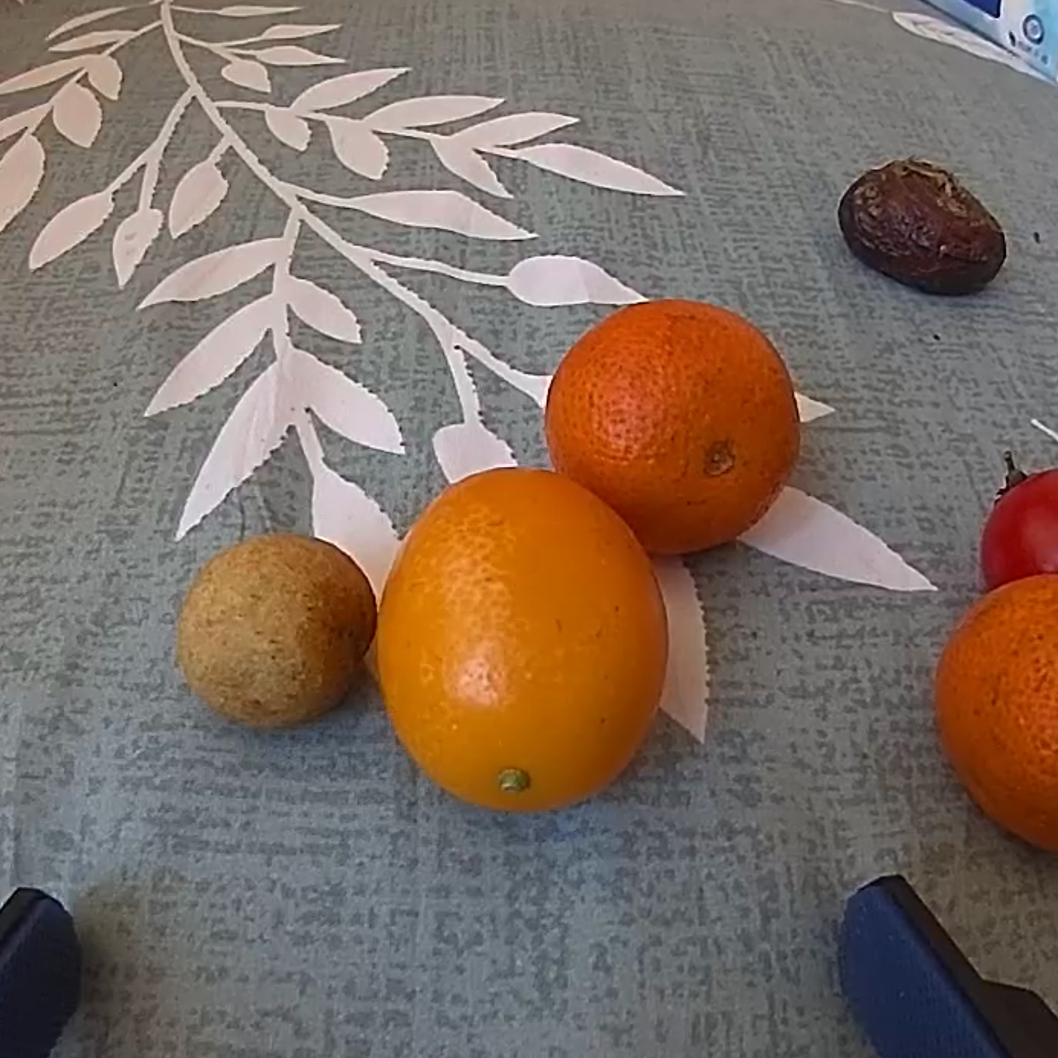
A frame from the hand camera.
### Asked to hand over the left-hand one of the two as seen in the picture, which would you give, the bigger orange at <522, 635> or the red tomato at <1057, 519>?
the bigger orange

### To close the gap between the bigger orange at <522, 635> and the small tan fruit at <277, 622> by moving only the bigger orange at <522, 635>, which way should the arm slide it in the image, left or right?
left

### Which way would a fan aimed from the red tomato at <1057, 519> at the small tan fruit at <277, 622> push the air, right or left as seen by the camera?
left

